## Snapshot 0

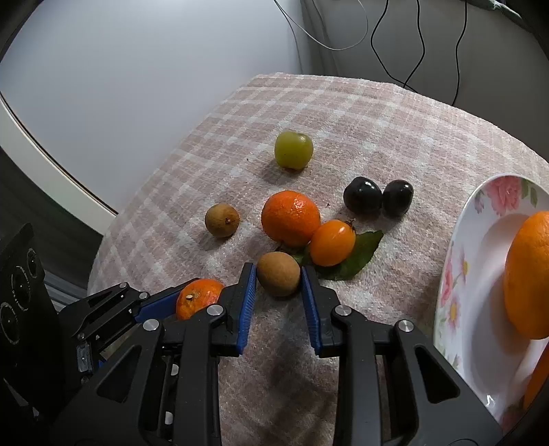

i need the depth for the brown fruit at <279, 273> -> 11.0 centimetres
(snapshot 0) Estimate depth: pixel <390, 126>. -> 16.8 centimetres
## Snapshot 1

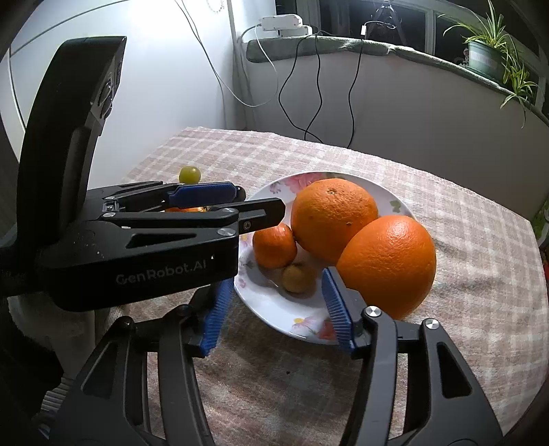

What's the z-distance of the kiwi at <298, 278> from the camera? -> 15.2 centimetres
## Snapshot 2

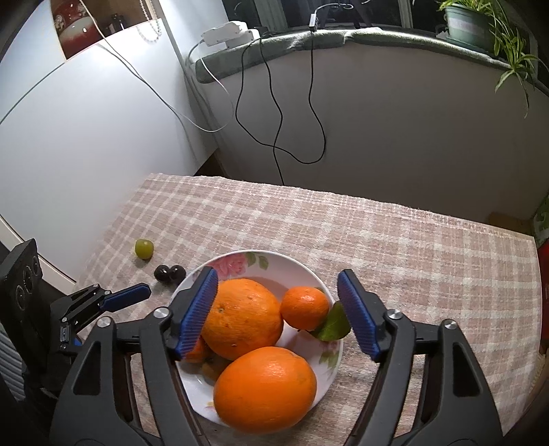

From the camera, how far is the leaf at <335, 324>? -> 13.4 centimetres
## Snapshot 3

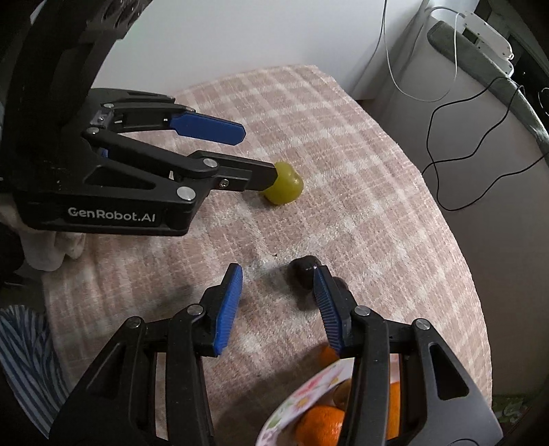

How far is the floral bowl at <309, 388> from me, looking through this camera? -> 9.5 centimetres
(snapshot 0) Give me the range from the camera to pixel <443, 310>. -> 6.4 centimetres
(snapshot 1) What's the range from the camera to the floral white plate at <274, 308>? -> 13.9 centimetres
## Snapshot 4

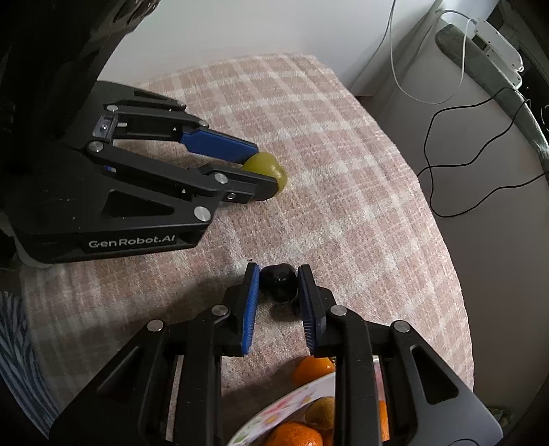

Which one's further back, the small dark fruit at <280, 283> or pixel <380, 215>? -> pixel <380, 215>
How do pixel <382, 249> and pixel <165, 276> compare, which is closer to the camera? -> pixel <165, 276>
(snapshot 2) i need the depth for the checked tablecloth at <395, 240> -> 21.2 centimetres
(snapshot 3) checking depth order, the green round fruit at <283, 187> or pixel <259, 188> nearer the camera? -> pixel <259, 188>
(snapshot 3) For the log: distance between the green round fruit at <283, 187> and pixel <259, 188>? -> 3.5 centimetres
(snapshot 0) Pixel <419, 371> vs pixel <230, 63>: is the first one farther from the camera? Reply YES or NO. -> NO
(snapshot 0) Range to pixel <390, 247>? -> 11.7 centimetres
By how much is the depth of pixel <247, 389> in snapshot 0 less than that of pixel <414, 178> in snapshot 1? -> 16.5 centimetres
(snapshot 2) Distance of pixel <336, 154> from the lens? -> 53.5 centimetres
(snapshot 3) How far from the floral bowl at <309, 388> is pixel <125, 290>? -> 15.0 centimetres
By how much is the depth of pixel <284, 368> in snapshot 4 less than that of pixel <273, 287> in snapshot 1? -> 4.1 centimetres
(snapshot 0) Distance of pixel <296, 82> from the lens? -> 25.9 centimetres
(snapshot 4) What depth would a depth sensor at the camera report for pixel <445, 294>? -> 16.1 centimetres
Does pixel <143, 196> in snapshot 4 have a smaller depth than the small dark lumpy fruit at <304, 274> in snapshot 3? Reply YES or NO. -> YES
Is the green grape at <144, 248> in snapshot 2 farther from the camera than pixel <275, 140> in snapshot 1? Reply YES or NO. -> NO
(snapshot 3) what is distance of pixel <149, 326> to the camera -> 6.3 centimetres
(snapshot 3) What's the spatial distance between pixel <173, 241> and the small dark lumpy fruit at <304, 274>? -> 10.2 centimetres
